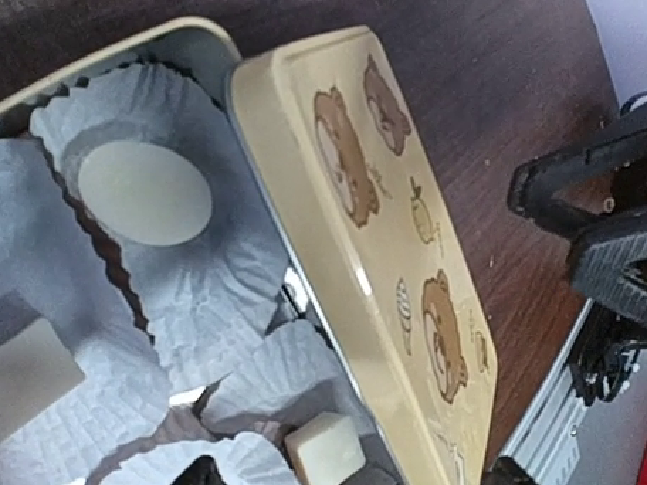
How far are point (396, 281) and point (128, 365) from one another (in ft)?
0.277

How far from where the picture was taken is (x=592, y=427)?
375mm

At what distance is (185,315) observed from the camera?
144 mm

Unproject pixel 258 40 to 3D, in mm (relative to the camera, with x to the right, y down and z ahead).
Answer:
(-25, -76, 169)

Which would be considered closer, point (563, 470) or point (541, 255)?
point (541, 255)

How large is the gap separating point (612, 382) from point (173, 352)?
407 millimetres

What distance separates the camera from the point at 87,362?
130 millimetres

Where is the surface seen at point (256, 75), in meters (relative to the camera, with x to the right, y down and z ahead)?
(-0.015, -0.037, 0.100)

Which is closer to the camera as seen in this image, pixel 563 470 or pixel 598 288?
pixel 598 288

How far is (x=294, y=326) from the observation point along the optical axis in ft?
0.578

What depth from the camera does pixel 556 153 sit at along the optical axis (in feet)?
0.448

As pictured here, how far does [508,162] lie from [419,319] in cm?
16.2

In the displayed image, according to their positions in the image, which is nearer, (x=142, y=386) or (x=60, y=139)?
(x=60, y=139)

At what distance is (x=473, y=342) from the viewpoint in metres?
0.210

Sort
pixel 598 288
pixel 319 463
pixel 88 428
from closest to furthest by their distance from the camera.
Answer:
pixel 598 288, pixel 88 428, pixel 319 463

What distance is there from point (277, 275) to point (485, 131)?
6.48 inches

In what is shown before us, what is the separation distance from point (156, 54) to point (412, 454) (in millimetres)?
146

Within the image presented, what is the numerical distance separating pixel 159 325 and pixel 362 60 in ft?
0.367

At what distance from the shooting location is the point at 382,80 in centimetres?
17.7

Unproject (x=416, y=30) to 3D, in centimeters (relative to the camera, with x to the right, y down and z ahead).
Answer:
(4.6, -10.7, 22.2)

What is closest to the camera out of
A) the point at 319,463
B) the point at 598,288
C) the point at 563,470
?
the point at 598,288

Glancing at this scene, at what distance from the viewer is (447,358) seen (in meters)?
0.173

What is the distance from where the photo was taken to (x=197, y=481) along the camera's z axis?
8.2 cm
